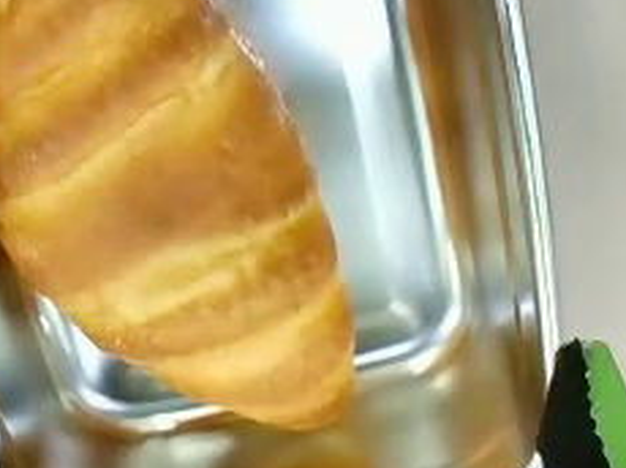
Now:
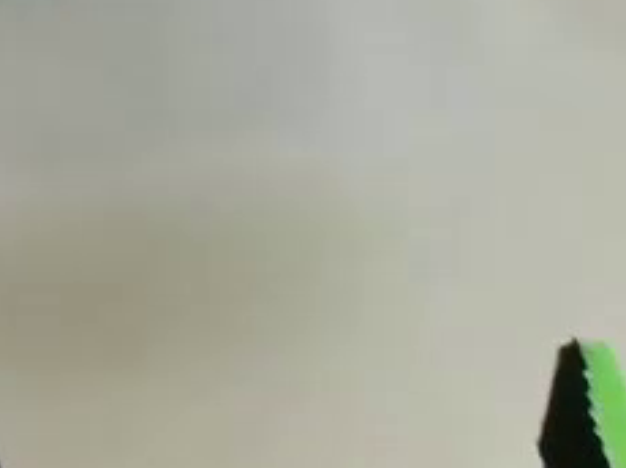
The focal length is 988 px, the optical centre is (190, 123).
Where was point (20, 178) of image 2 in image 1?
out of view
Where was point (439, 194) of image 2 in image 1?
out of view
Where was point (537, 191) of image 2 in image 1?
out of view
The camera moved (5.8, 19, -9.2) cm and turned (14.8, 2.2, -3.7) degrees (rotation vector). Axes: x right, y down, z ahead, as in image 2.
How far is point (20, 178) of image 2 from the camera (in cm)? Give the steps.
In image 1: out of view, so can't triangulate
Depth ≈ 33.1 cm
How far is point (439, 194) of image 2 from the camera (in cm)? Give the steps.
In image 1: out of view, so can't triangulate
Depth ≈ 33.2 cm
